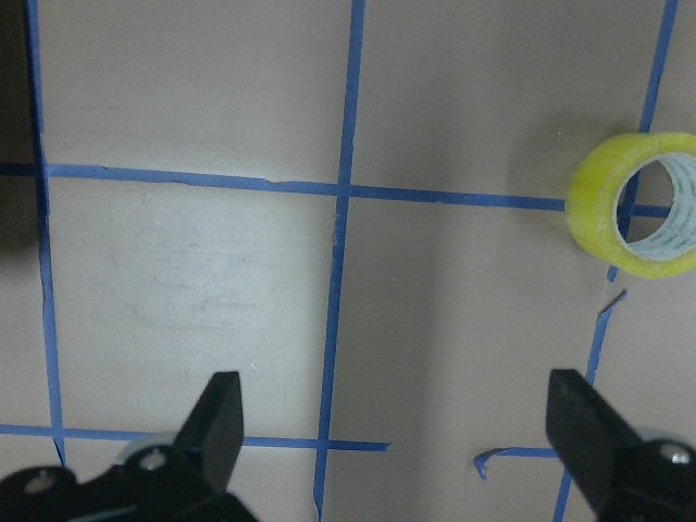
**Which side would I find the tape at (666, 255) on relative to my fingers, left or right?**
From what I can see, right.

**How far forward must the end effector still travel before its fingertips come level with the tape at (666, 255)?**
Looks like 24.5 cm.

